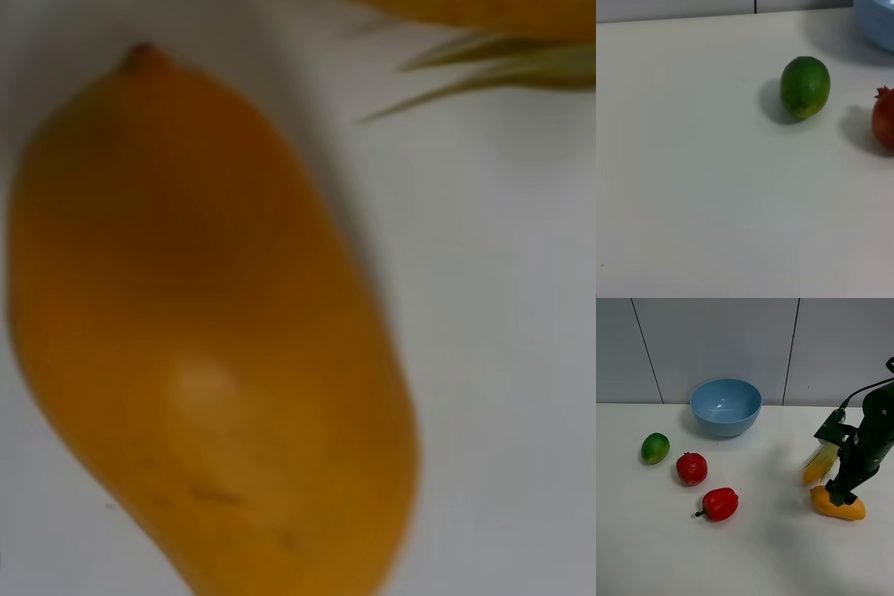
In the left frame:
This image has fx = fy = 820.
Input: State the gripper-frame displacement from the fingertips to the mango at (200, 339). Roughly is fine.
Output: I'd say 0.02 m to the left, 0.02 m up and 0.02 m forward.
